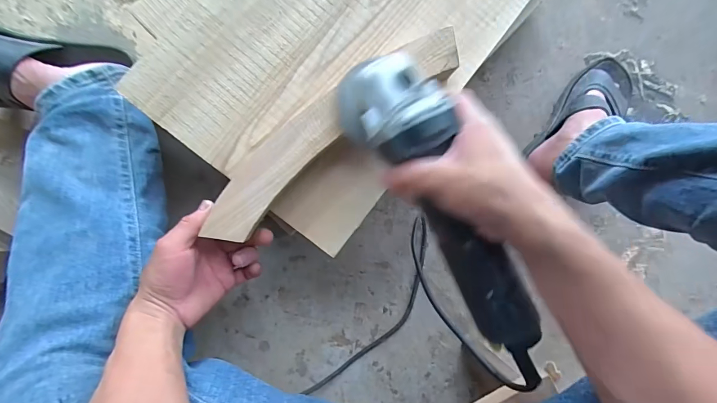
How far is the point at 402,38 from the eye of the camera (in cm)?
42.3

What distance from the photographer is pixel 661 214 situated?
0.377m

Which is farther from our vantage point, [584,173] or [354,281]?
[354,281]

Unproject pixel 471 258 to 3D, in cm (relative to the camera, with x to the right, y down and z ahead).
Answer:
(9.0, 4.6, 28.9)

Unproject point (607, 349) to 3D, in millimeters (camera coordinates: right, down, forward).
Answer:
(154, 92, 223)

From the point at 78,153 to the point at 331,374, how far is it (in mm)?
442

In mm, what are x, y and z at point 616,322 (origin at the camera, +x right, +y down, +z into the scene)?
(156, 73, 218)

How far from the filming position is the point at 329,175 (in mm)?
398

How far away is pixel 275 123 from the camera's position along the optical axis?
1.327 feet

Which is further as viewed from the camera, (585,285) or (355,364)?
(355,364)

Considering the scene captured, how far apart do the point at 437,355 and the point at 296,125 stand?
0.419 meters

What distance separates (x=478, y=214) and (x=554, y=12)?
53.0 centimetres

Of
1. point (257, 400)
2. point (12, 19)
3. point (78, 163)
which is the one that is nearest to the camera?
point (257, 400)

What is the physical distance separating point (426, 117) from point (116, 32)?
0.531 meters

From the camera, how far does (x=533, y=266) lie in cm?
24.8

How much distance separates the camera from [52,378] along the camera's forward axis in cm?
29.0

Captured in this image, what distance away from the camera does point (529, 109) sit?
1.963 ft

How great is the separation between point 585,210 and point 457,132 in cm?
43.6

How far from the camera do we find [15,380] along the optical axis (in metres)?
0.288

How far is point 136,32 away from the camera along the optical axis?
0.550 m

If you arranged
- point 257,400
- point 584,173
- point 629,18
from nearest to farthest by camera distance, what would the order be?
point 257,400
point 584,173
point 629,18

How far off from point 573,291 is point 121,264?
0.398 m

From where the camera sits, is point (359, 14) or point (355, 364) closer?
point (359, 14)
